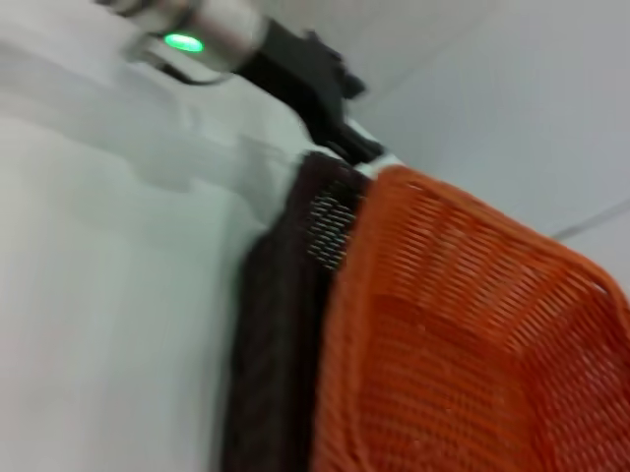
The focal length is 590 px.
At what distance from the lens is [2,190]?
335mm

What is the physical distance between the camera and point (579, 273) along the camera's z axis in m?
0.562

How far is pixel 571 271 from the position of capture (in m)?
0.562
